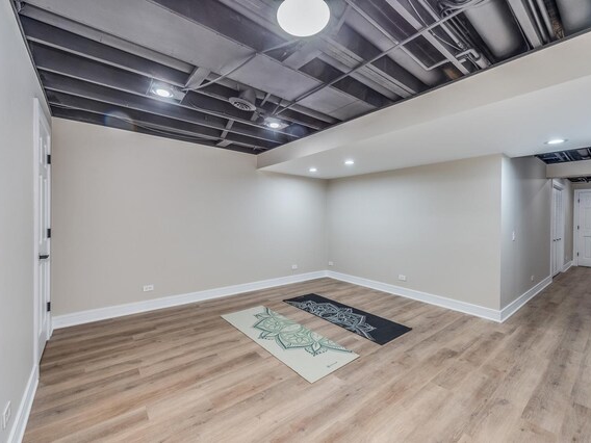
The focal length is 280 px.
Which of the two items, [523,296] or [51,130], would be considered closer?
[51,130]

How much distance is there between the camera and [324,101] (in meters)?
2.97

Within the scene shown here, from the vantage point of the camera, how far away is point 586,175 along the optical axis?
17.2ft

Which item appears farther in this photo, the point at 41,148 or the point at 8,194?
the point at 41,148

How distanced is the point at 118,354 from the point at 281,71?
10.7ft

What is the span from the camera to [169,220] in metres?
4.46

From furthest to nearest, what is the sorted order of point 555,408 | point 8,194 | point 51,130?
point 51,130
point 555,408
point 8,194

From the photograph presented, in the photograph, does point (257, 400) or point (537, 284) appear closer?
point (257, 400)

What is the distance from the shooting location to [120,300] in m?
4.06

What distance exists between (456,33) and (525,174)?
13.0 ft

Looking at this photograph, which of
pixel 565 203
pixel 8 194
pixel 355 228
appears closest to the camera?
pixel 8 194

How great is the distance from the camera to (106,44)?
2100 mm

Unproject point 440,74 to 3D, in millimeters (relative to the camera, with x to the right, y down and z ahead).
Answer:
(1315, -1330, 2475)

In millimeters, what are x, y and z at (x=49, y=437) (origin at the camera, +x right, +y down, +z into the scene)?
(-1612, 1419, 1881)

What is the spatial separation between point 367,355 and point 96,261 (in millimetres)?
3713

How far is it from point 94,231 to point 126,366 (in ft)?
6.61

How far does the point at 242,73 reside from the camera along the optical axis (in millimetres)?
2430

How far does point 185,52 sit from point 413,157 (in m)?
3.27

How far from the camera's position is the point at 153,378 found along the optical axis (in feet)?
8.40

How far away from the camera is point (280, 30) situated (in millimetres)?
1910

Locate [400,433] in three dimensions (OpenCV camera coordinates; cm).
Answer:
(72, 145, 189)

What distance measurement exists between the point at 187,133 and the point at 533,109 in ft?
13.5

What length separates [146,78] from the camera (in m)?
2.73
